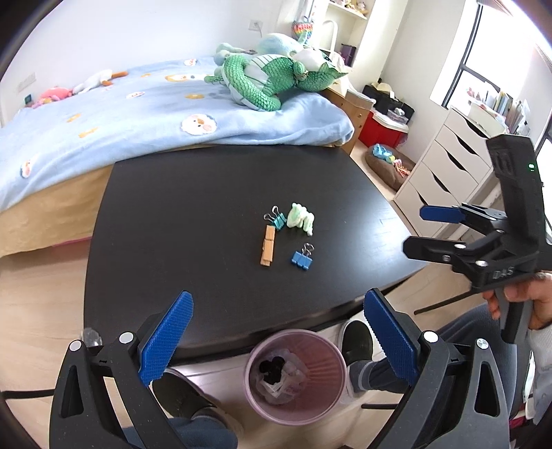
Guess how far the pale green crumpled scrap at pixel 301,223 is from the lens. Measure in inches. around 12.7 in
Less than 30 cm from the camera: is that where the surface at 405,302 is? no
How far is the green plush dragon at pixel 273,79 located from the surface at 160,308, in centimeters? around 58.5 cm
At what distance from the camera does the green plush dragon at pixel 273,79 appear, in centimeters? around 47.1 cm
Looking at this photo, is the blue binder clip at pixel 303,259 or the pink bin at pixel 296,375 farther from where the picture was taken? the pink bin
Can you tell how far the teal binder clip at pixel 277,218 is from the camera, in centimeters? around 32.4 cm
